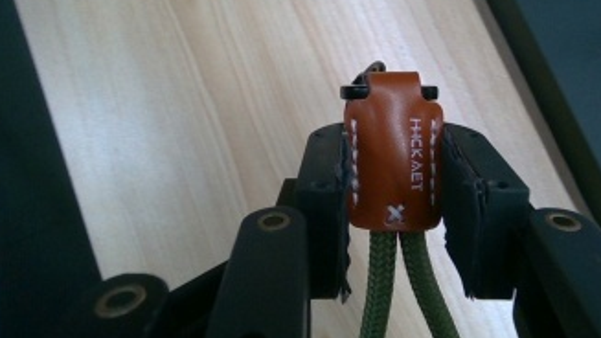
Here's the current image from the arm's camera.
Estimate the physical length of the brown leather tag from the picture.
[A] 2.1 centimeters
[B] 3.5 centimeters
B
